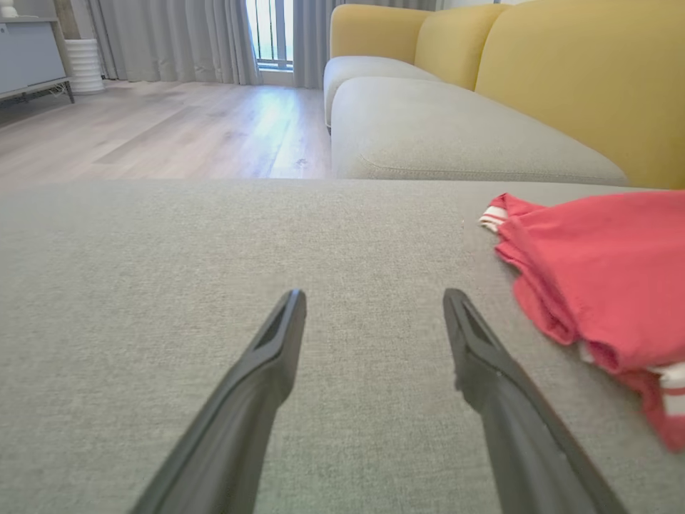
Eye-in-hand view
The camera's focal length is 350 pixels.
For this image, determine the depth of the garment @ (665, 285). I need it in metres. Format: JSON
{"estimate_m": 0.179}
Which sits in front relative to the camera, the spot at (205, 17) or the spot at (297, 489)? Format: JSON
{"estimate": "spot at (297, 489)"}
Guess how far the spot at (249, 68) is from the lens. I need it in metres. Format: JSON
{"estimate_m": 3.379}
